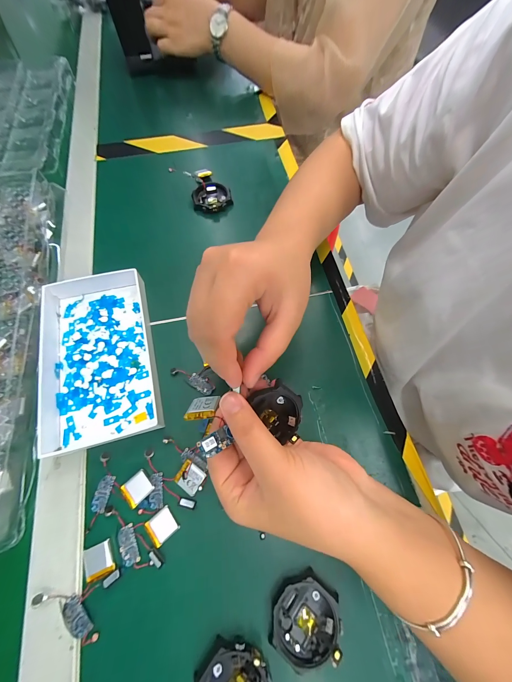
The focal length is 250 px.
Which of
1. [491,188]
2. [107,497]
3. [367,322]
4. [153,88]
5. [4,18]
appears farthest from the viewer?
[4,18]

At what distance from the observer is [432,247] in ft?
0.676

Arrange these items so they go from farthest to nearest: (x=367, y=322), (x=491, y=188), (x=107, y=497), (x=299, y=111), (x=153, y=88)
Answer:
(x=153, y=88) → (x=299, y=111) → (x=367, y=322) → (x=107, y=497) → (x=491, y=188)

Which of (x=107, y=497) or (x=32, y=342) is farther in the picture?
(x=32, y=342)

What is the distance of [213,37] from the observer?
40.7cm

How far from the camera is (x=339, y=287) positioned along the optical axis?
0.304 metres

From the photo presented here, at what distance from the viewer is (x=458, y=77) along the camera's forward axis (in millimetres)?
162

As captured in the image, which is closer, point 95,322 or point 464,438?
point 464,438

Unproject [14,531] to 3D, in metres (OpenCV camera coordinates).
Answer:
(-0.201, 0.159, 0.209)

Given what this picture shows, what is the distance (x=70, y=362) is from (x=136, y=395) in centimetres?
8.0

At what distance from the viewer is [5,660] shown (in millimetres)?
226

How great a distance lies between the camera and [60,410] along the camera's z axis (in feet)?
0.793

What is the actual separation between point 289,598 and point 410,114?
0.395 meters

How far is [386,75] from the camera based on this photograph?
46.8cm

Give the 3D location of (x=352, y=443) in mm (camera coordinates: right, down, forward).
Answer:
(92, 98, 239)

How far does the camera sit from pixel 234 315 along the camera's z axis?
13.2cm

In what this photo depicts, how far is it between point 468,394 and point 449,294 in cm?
8.3

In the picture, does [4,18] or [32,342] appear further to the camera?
[4,18]

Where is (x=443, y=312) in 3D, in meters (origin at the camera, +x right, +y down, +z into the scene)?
(0.154, -0.024, 0.205)

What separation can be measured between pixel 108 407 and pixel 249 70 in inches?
24.07

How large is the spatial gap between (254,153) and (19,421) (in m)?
0.458

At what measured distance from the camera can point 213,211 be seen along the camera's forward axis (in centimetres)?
34.2

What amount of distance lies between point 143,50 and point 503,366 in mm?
717
